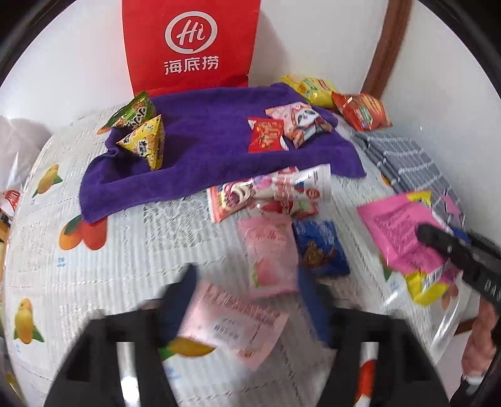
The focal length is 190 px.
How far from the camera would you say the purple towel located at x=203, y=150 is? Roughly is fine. Somewhere near 9 inches.
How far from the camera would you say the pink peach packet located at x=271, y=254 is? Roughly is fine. Somewhere near 6 inches.
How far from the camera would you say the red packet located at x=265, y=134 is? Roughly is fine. Somewhere near 10 inches.
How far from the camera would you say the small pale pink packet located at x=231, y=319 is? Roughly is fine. Somewhere near 5 inches.
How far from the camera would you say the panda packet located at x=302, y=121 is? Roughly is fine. Somewhere near 9 inches.
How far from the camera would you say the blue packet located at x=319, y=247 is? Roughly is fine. Somewhere near 7 inches.
